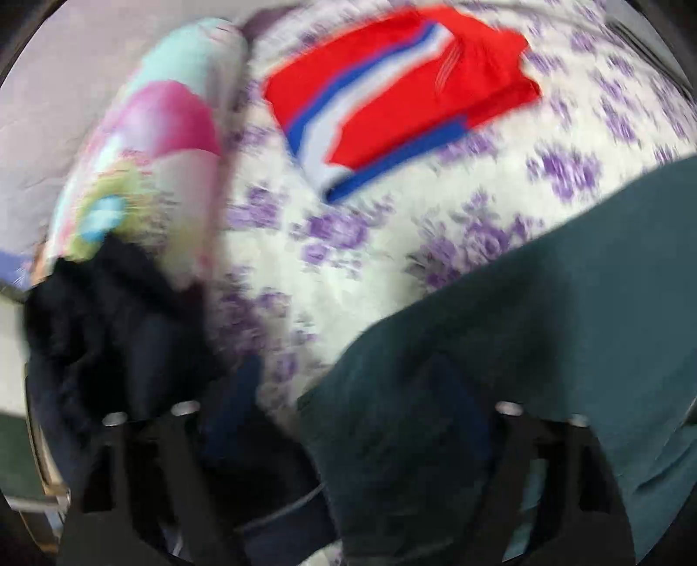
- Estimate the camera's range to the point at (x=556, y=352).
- around 9 centimetres
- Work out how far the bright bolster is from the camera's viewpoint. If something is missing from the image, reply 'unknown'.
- around 13 centimetres
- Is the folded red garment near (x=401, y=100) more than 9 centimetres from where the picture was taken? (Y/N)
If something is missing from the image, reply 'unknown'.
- Y
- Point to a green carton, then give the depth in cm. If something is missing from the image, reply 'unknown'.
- unknown
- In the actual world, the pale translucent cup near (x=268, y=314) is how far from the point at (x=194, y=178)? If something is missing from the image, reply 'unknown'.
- unknown
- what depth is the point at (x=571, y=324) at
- around 9 centimetres
